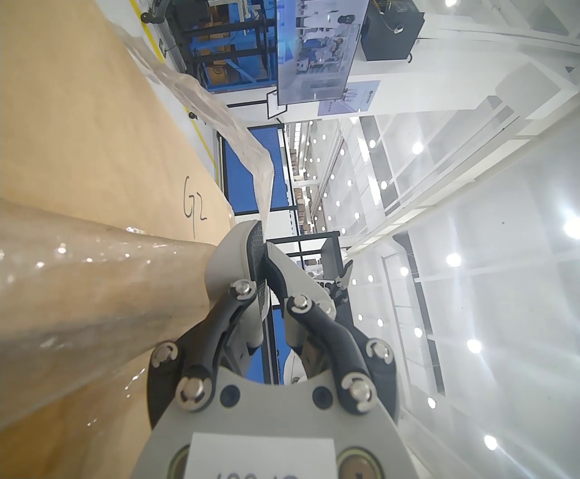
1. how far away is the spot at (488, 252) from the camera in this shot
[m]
3.82m.
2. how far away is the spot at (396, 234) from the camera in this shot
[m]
5.62m.
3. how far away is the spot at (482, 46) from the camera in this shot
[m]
2.85m.
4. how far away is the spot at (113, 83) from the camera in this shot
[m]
0.09m.
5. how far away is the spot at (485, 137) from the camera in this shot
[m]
3.63m.
